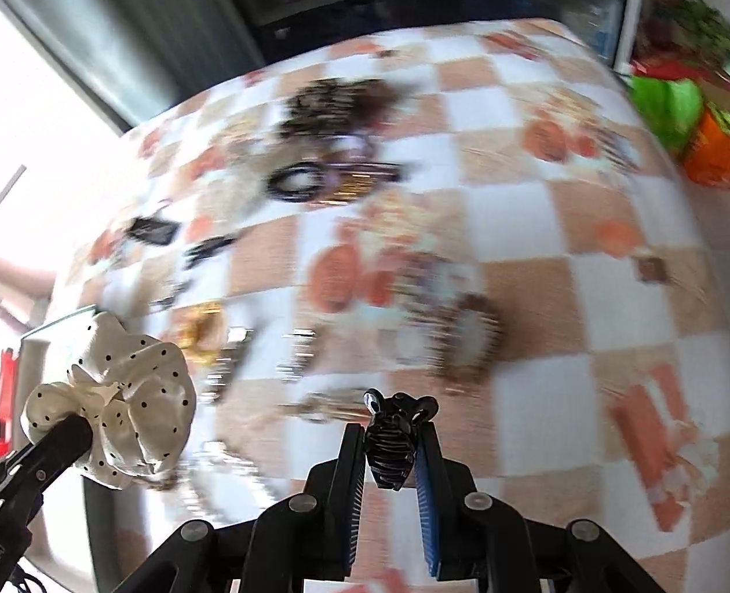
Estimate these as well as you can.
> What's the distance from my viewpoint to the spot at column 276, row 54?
76.8 centimetres
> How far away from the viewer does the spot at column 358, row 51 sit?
38.5 centimetres
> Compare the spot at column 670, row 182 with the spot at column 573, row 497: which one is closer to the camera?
the spot at column 573, row 497
